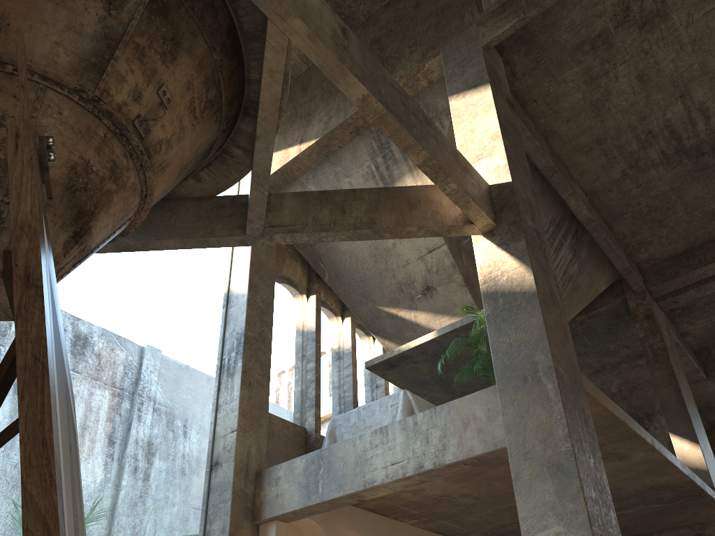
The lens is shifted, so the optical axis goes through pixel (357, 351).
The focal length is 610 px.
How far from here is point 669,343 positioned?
13.0m

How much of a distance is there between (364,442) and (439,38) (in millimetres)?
6071

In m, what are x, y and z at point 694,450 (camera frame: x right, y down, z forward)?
(6.28, 1.86, 11.43)

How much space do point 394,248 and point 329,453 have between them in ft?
13.4

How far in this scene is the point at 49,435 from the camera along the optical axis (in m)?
0.49

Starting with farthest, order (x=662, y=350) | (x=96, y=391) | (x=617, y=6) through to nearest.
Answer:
(x=96, y=391) → (x=662, y=350) → (x=617, y=6)

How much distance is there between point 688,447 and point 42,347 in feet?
42.3

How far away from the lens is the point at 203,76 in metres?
5.29

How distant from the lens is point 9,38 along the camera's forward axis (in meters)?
4.18

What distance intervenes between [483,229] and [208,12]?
3.52 m

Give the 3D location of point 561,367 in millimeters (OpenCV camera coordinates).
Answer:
(1954, 158, 5872)

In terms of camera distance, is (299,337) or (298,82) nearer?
(298,82)

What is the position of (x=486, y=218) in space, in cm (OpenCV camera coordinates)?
(142, -146, 675)

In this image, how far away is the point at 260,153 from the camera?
589 cm

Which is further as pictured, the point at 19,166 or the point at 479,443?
the point at 479,443

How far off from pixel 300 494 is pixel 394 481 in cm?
148

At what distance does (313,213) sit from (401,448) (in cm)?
288

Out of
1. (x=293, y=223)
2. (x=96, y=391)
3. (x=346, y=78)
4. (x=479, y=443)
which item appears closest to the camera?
(x=346, y=78)

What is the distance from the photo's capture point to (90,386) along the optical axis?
47155 mm

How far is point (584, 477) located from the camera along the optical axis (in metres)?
5.23

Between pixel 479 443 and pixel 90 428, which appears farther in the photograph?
pixel 90 428

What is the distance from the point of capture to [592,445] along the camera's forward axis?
5737mm

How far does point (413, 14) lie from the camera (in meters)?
9.84
